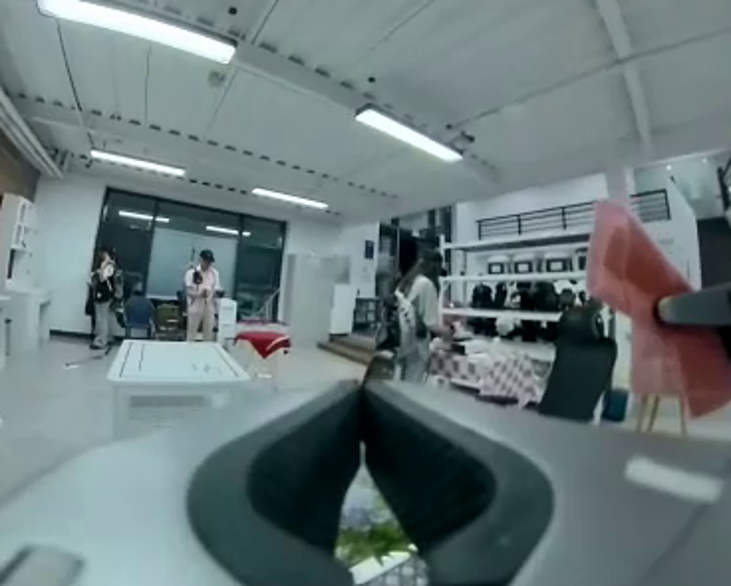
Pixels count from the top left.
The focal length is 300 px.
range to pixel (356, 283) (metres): 6.2
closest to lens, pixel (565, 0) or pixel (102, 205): pixel (565, 0)
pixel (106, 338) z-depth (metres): 3.8
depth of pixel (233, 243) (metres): 5.1
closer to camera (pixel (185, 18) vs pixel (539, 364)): pixel (185, 18)
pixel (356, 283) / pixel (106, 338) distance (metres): 4.6
